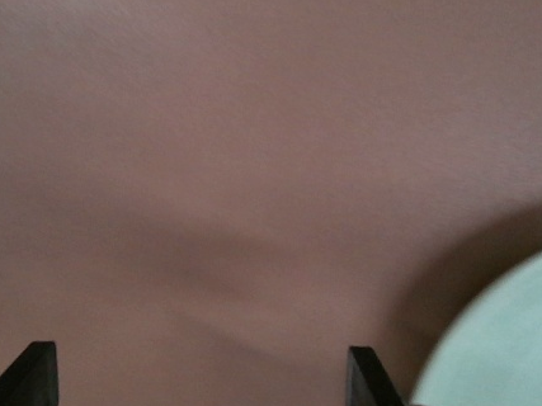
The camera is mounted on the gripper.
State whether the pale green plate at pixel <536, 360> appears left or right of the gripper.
right

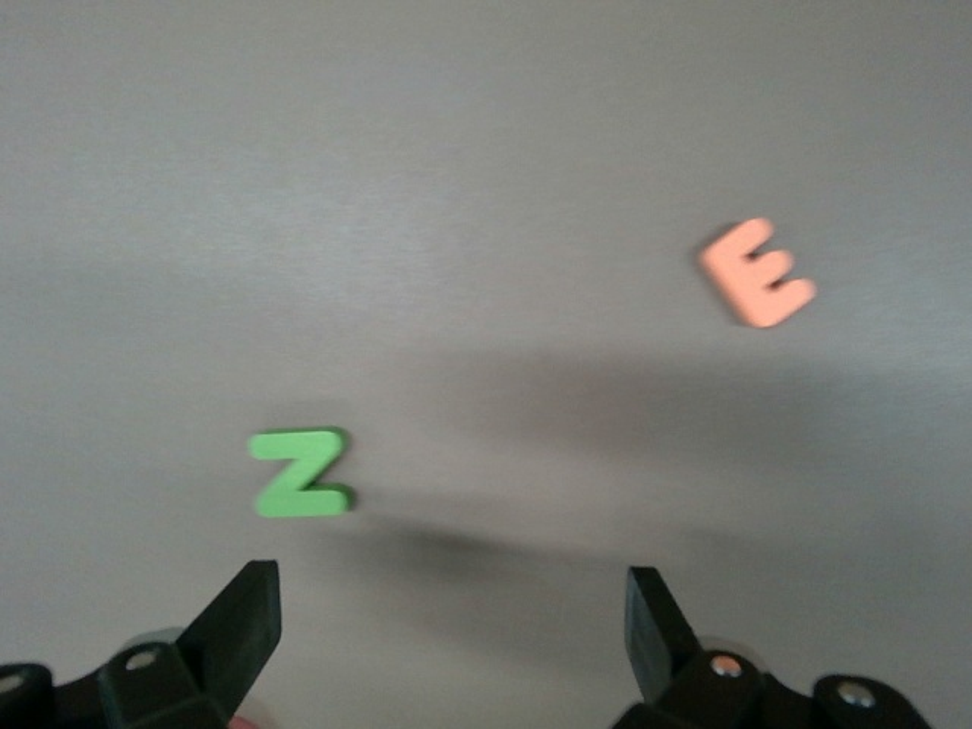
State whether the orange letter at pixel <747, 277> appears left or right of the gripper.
right

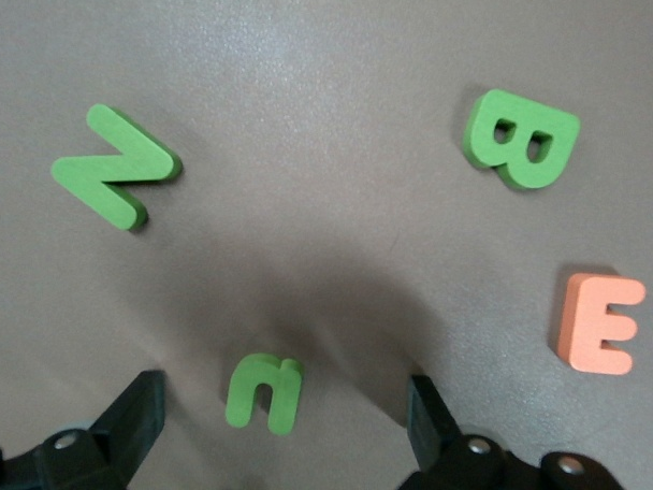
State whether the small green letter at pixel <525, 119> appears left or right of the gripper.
right

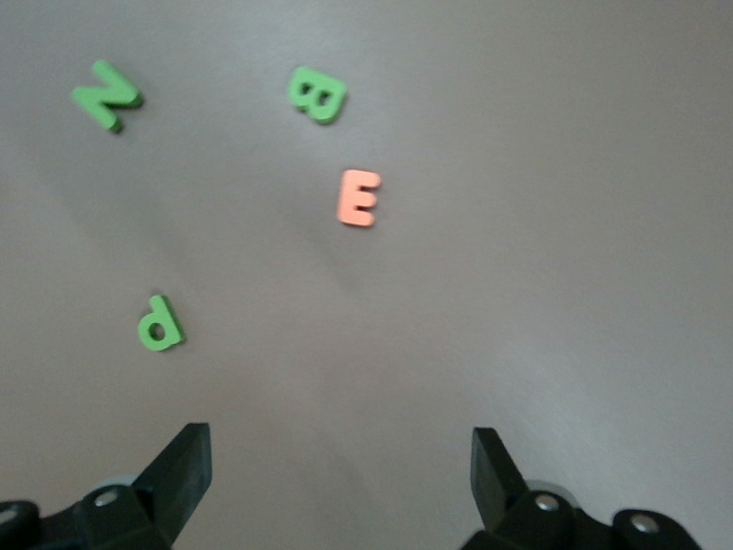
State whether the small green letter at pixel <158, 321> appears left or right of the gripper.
left

